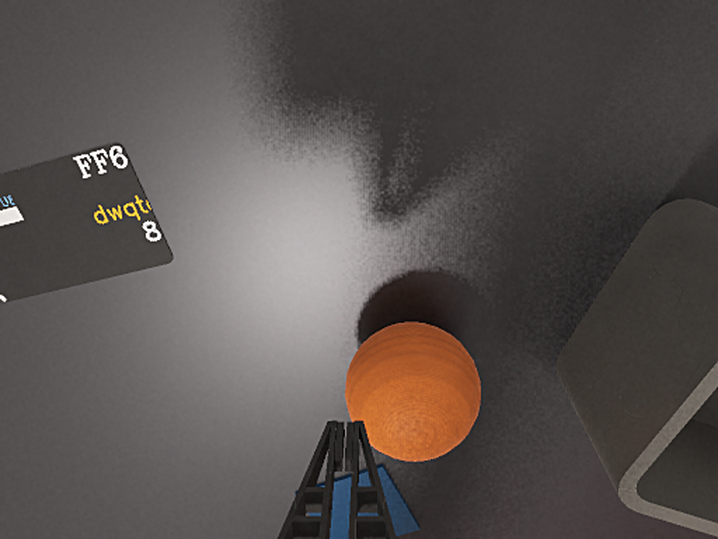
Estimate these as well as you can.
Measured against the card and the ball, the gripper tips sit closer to the ball.
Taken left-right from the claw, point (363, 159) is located 0.4 centimeters right.
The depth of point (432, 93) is 19.6 centimeters.
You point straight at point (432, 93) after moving 3.0 centimeters right and 8.7 centimeters up.
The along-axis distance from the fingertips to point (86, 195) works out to 8.2 centimeters.
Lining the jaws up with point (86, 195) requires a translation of 11.1 centimeters left and 4.7 centimeters up.
